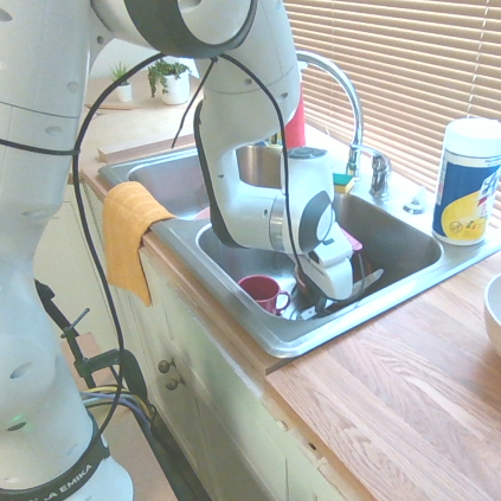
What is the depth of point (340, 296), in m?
0.814
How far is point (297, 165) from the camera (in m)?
0.706
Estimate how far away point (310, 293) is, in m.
0.933
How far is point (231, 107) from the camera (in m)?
0.516
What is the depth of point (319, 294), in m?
0.898
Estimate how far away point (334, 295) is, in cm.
80.8
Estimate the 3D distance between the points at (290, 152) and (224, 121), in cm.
20.5
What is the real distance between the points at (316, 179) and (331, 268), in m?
0.155
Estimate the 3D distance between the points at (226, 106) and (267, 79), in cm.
5.2
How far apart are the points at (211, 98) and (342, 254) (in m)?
0.350
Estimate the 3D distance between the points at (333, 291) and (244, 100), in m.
0.380
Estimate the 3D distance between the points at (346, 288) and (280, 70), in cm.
39.0
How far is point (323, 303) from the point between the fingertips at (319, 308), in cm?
3.1
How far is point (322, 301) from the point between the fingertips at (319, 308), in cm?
4.0
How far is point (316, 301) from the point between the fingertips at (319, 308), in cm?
4.1
